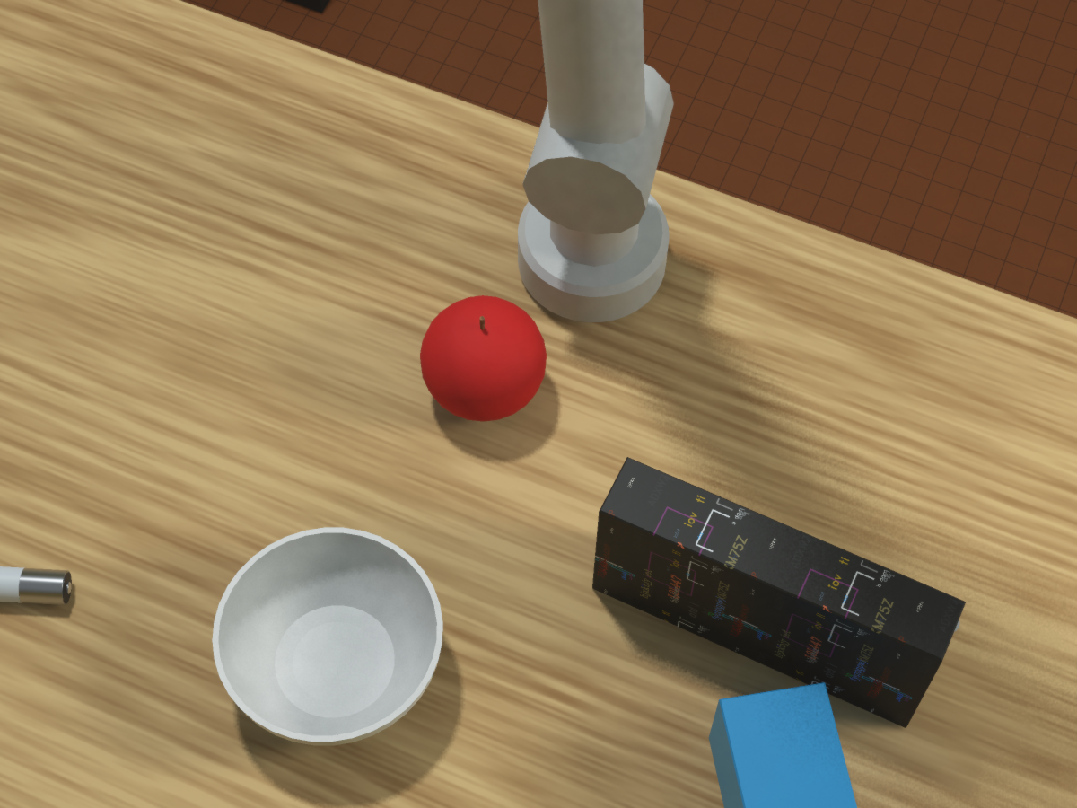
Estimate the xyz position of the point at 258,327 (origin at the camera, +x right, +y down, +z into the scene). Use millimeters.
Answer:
(-161, -44, 1069)

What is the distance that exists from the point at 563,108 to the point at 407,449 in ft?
0.706

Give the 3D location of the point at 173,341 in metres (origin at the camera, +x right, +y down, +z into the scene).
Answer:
(-0.208, -0.036, 1.064)

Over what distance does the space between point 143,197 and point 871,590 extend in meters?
0.501

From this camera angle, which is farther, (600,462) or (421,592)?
(600,462)

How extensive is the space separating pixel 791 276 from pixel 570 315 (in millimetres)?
134

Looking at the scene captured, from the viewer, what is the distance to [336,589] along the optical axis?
3.212 ft

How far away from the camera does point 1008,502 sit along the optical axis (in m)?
1.019

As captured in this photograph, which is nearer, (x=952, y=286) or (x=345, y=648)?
(x=345, y=648)

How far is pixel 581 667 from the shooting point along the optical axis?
97.0 cm

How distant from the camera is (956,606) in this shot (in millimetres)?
886

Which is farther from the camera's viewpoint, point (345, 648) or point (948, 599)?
point (345, 648)

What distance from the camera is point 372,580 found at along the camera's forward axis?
3.196 feet

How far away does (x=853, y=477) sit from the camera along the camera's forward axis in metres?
1.026

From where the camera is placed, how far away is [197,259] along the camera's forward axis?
1.092 m

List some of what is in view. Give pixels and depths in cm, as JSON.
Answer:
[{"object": "bowl", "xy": [328, 636], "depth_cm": 97.3}]

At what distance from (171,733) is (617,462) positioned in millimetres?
279

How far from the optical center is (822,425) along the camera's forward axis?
104.1cm
